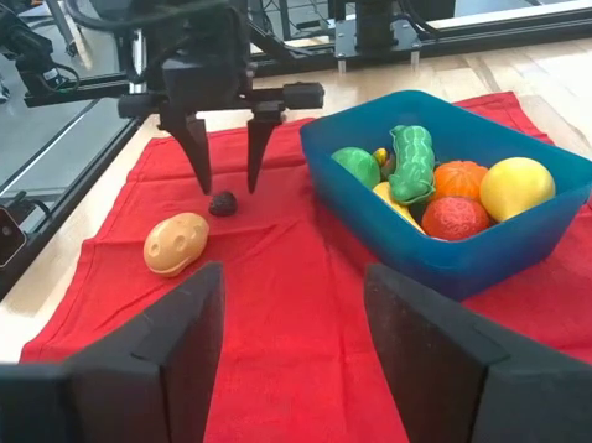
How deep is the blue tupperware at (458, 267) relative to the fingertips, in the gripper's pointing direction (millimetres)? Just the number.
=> 110
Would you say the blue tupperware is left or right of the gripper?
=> right
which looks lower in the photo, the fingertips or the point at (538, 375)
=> the point at (538, 375)
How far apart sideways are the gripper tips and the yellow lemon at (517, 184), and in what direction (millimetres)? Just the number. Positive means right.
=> 155
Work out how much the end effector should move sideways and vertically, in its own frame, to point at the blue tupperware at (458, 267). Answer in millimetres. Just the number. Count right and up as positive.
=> 104, -52
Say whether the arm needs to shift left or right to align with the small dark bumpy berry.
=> left
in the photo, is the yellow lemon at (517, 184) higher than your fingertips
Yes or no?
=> yes
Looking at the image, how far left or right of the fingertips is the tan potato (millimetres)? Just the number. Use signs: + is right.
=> -77
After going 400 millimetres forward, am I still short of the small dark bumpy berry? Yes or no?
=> no
